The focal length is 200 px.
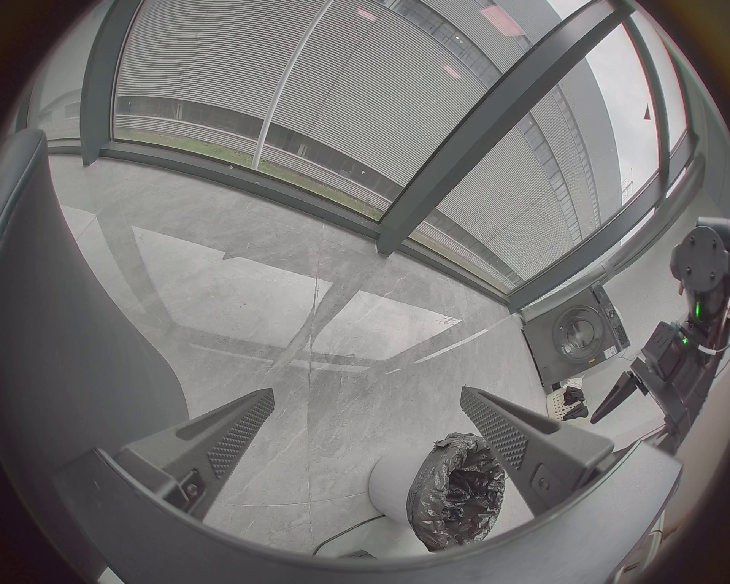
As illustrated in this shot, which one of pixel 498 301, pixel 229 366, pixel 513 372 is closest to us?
pixel 229 366

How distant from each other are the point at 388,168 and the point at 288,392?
83.9 cm

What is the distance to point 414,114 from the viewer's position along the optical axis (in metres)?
0.53

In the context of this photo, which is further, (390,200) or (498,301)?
(498,301)

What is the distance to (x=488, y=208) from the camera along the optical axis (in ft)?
2.79

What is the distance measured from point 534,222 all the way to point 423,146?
33.18 inches

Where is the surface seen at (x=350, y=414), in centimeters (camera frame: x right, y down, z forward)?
(-3.7, 30.7, 44.7)

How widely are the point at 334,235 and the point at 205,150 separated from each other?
650 millimetres

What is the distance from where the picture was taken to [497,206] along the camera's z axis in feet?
2.74

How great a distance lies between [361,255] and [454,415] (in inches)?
28.61

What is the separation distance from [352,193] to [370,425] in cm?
85.4

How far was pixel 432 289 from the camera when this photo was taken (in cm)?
97.6

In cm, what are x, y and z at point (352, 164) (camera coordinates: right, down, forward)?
(-4.8, -50.7, 68.9)

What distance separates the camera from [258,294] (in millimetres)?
487

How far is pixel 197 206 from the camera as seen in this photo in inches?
19.56

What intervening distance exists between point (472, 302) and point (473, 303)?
0.065ft

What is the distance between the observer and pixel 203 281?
1.363ft

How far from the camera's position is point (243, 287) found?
471mm

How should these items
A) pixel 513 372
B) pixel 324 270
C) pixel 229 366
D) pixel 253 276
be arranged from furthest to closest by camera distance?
pixel 513 372, pixel 324 270, pixel 253 276, pixel 229 366

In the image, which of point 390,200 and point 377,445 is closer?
point 377,445

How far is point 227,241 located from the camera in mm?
507

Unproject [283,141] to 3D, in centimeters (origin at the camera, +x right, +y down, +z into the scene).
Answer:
(-29.7, -55.6, 57.9)

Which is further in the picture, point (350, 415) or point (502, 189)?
point (502, 189)
